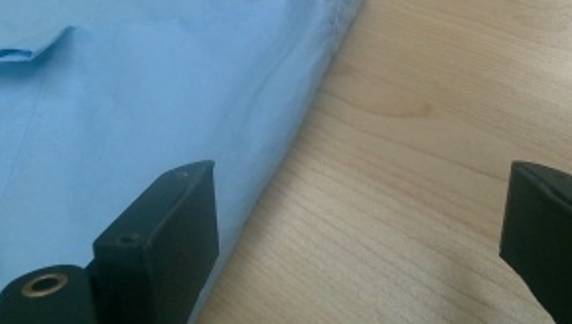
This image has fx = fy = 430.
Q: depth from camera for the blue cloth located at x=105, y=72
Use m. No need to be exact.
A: 0.16 m
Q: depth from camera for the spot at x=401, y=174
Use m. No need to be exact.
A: 0.13 m
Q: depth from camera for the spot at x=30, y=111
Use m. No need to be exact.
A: 0.15 m
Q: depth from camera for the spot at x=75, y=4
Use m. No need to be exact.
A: 0.18 m
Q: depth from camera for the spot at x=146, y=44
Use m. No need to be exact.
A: 0.16 m
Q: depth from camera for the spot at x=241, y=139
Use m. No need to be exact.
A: 0.13 m
